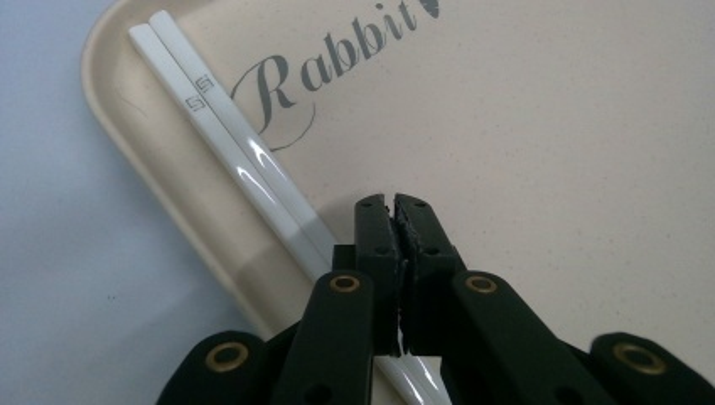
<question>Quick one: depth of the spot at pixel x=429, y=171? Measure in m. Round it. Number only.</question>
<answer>0.13</answer>
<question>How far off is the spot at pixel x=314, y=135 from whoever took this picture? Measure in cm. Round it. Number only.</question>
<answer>13</answer>
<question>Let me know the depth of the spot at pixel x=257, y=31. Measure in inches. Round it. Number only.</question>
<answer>5</answer>
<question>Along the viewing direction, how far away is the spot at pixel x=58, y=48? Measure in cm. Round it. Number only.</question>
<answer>12</answer>
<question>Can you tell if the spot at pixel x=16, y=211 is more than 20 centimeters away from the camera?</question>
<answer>no</answer>
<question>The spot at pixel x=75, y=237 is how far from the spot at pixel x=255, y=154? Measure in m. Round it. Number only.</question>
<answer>0.06</answer>
